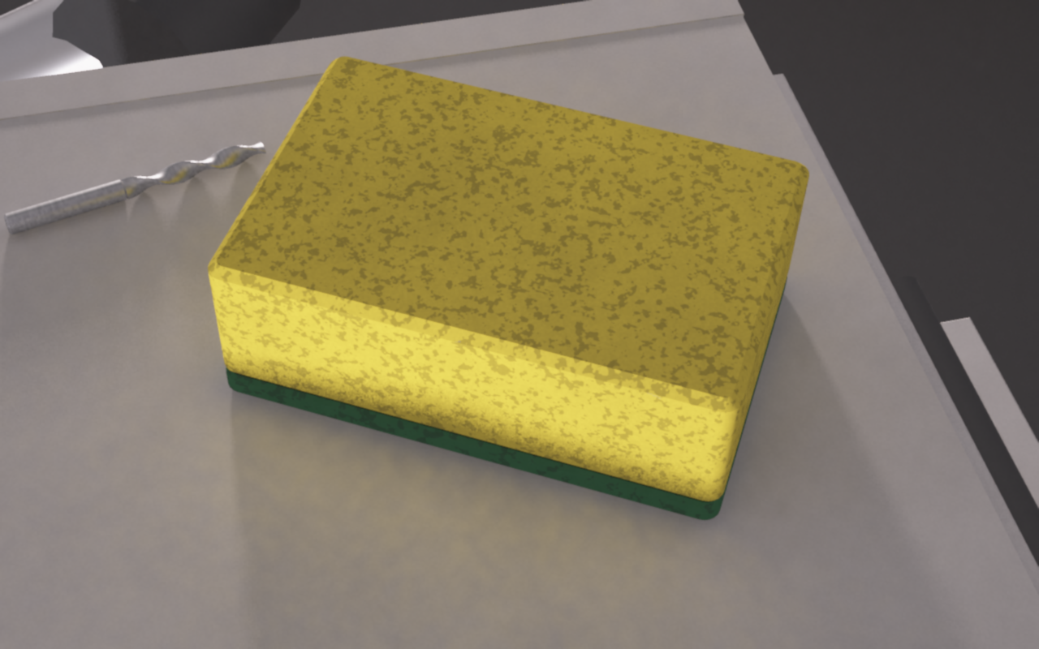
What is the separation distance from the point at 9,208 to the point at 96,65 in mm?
184

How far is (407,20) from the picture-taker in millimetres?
2354

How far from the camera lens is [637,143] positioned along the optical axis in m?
0.365

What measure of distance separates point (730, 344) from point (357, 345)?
0.248ft

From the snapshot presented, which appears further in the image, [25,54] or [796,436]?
[25,54]

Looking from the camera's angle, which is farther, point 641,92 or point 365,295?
point 641,92

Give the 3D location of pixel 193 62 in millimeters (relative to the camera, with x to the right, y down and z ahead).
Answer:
(-86, -69, 438)

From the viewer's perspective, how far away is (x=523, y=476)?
355 mm

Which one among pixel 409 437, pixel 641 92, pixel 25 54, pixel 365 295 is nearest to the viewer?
pixel 365 295

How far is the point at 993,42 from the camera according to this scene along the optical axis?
7.716ft

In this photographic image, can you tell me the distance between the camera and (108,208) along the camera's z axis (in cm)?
40.3

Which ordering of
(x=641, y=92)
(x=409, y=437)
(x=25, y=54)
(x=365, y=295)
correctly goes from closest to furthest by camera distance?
(x=365, y=295), (x=409, y=437), (x=641, y=92), (x=25, y=54)

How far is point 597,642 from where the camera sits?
33.0 cm

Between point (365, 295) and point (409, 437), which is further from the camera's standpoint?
point (409, 437)

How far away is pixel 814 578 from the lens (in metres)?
0.340

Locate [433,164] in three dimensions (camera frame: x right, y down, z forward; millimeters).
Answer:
(-19, -35, 359)

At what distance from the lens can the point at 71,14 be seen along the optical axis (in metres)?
0.562

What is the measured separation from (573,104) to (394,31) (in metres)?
0.055

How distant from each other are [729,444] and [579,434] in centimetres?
3.1

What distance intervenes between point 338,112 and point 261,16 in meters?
0.227

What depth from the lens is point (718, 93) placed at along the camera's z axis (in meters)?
0.435

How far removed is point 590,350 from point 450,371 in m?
0.030

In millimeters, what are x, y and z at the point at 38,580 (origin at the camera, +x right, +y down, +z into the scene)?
(-97, 52, 336)
